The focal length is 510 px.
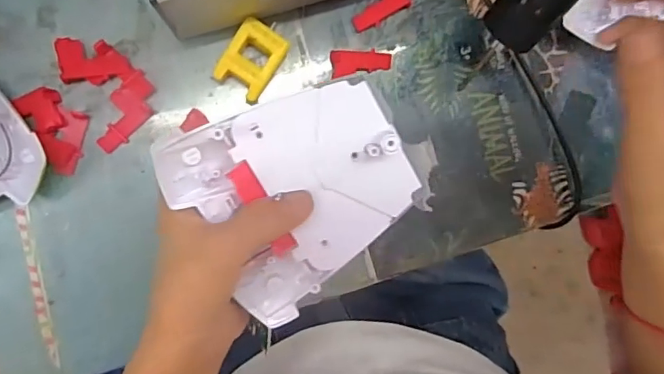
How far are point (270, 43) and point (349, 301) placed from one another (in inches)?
9.05

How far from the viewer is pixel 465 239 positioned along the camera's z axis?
33.4 cm

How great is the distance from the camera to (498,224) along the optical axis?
336 millimetres

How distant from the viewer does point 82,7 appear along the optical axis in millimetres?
287

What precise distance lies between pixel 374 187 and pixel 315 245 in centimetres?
4.0

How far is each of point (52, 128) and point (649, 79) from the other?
11.57 inches

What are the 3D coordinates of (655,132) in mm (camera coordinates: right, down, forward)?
(139, -24, 218)

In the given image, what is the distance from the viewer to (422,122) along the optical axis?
1.057 ft

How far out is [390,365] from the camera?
1.288ft

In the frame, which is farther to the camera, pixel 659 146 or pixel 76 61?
pixel 76 61

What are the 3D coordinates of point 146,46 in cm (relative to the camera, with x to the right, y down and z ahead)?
(-10.8, -8.2, 29.5)

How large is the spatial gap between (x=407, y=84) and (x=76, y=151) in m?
0.201

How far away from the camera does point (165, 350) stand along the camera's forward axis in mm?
237

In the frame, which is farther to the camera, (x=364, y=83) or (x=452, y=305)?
(x=452, y=305)

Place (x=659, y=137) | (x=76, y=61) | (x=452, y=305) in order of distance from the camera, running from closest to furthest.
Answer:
(x=659, y=137) < (x=76, y=61) < (x=452, y=305)

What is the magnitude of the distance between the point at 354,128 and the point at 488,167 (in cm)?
13.7

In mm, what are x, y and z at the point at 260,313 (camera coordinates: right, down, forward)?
(-35, 61, 246)

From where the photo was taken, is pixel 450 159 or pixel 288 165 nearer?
pixel 288 165

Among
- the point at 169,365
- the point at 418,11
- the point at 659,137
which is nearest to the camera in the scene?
the point at 659,137

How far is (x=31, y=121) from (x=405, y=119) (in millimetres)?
215

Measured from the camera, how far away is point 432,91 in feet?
1.054

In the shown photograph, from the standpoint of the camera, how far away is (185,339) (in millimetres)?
237

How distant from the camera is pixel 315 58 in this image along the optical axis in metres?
0.309
